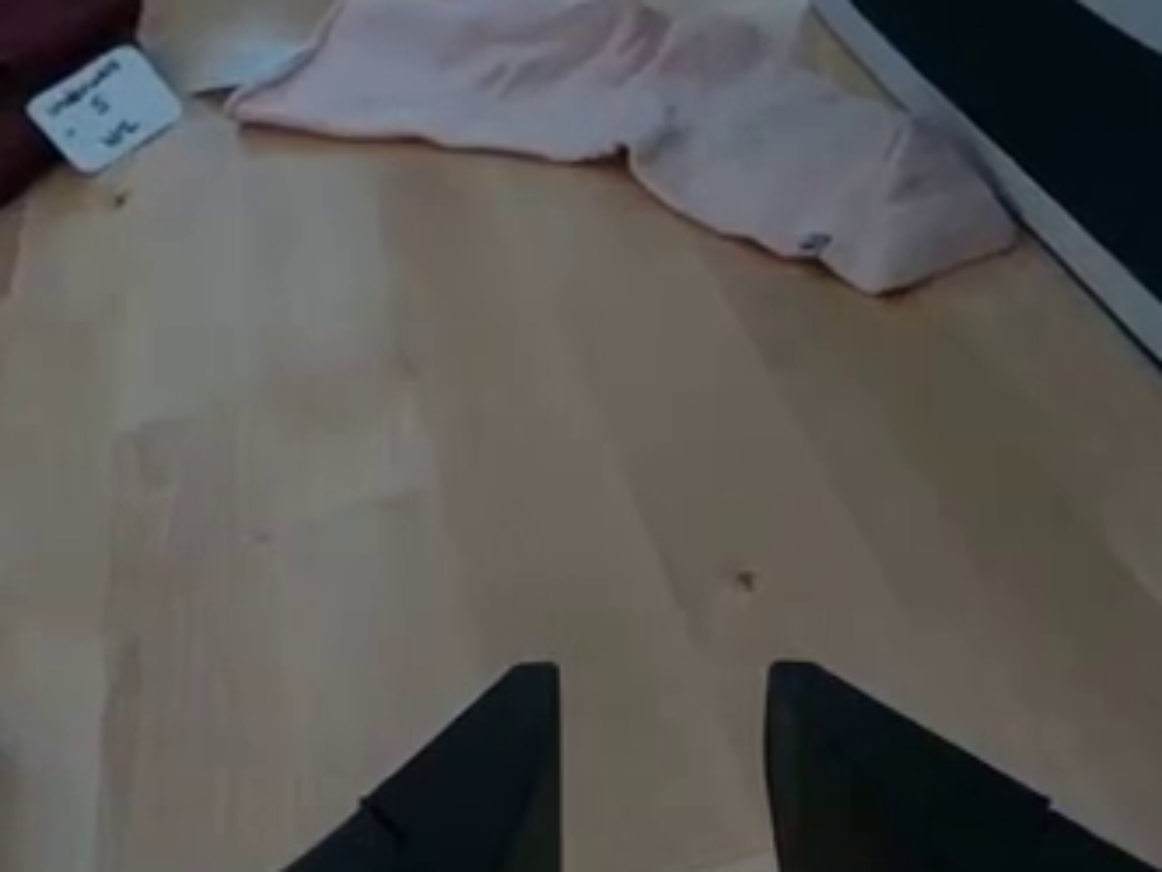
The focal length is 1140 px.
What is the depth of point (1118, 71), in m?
0.218
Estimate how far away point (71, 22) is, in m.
0.444
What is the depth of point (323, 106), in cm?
42.8
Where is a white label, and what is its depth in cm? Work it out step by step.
Position in the image: (106, 110)
Opposite edges: (55, 142), (158, 77)
Apparent size = √((158 - 55)² + (142 - 77)²) = 122 px
Actual size ≈ 4.8 cm
Distance from the camera = focal length × actual size / apparent size = 1140 × 4.8 / 122 = 44.9 cm
